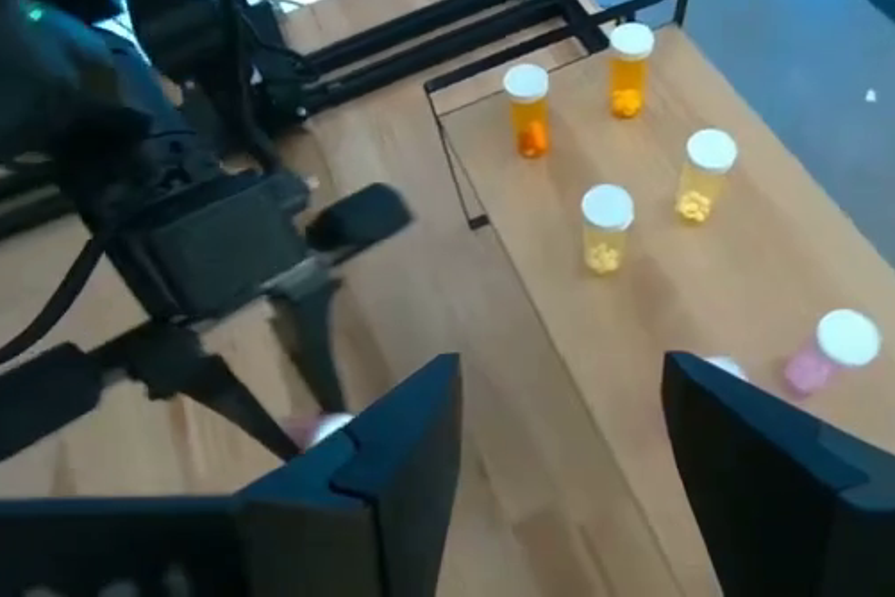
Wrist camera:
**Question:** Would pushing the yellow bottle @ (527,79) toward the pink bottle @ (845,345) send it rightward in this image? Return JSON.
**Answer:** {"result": "yes"}

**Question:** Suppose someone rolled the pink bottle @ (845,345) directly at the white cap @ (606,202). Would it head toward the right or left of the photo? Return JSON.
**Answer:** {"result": "left"}

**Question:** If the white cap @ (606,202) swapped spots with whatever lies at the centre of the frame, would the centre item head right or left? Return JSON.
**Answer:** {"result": "right"}

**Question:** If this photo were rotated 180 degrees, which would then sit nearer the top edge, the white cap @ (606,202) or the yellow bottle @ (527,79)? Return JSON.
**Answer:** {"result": "the white cap"}

